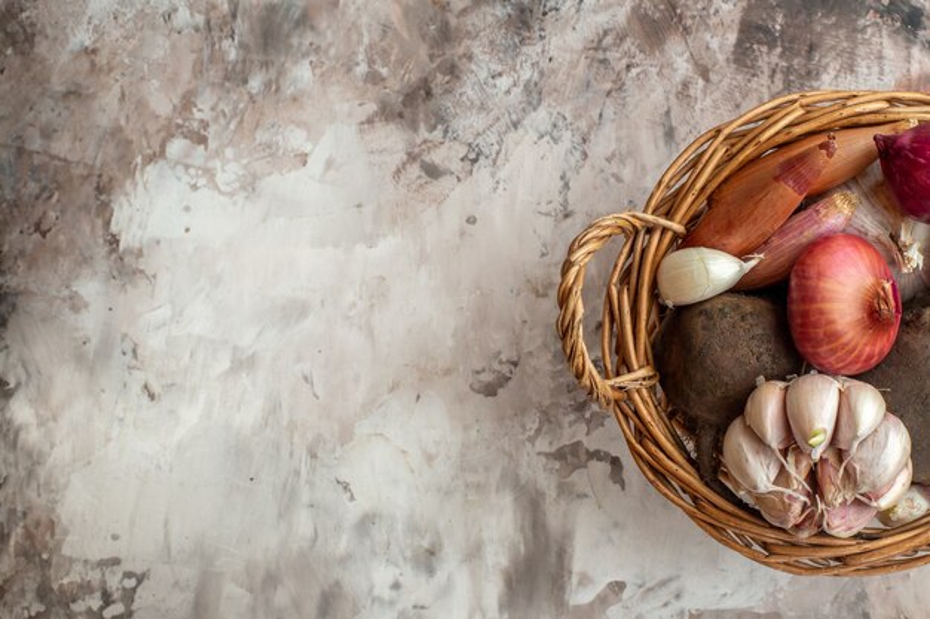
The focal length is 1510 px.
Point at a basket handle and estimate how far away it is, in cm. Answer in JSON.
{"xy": [577, 305], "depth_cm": 50.1}
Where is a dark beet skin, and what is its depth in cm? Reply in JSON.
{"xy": [722, 355], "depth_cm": 49.8}
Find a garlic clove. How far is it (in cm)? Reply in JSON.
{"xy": [698, 275], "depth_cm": 50.2}
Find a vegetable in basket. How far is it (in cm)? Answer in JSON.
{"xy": [819, 454], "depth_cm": 48.3}
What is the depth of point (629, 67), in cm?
60.9
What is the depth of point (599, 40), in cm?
61.0
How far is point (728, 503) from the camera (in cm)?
51.2
